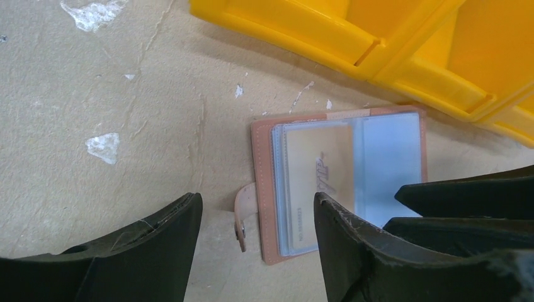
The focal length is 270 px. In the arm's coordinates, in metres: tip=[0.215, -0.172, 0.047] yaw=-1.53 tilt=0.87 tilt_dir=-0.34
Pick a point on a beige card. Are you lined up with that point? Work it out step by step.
Beige card: at (319, 147)
Going straight down, the gripper lands at: (237, 188)
Gap right in the picture ≈ 0.063 m
Gap up in the picture ≈ 0.027 m
Picture right, in the arm's axes = (cos(yaw), sin(yaw)) = (cos(-1.53), sin(-1.53)) = (0.041, -0.999)
Picture up, in the arm's axes = (-sin(yaw), cos(yaw)) = (0.999, 0.041)
Move = gap right · picture right + gap up · picture up = 0.063 · (0.041, -0.999) + 0.027 · (0.999, 0.041) = (0.030, -0.062) m
Goal = tip + move = (0.215, -0.172) + (0.030, -0.062) = (0.245, -0.234) m
Length of the move = √(0.030² + (-0.062)²) = 0.069 m
Lined up (within 0.02 m)? 0.069 ≥ 0.02, so no
